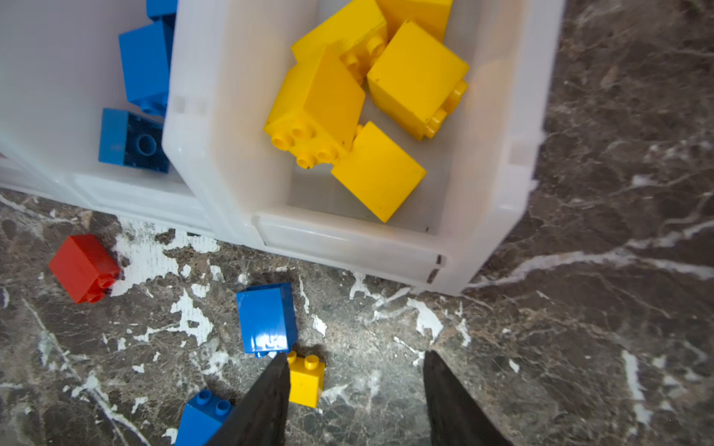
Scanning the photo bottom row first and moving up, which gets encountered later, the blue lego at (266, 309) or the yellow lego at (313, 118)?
the yellow lego

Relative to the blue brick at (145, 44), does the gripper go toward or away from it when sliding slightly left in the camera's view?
toward

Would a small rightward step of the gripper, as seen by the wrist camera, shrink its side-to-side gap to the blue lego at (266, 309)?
no

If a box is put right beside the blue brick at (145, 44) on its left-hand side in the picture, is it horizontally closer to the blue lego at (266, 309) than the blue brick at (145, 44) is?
no

